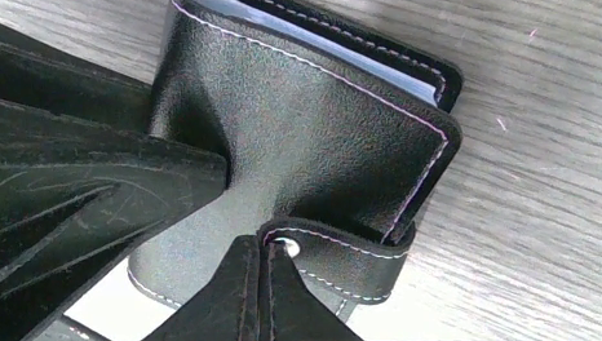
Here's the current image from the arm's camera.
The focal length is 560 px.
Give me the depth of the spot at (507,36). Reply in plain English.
From where the picture was taken, the spot at (507,36) is about 12.5 cm away.
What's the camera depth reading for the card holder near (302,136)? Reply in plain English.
The estimated depth of the card holder near (302,136) from the camera is 13.5 cm.
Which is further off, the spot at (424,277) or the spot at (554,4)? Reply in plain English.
Of the spot at (424,277) and the spot at (554,4), the camera is farther from the spot at (424,277).
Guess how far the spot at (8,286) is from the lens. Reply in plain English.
In camera coordinates, the spot at (8,286) has a depth of 12.3 cm.
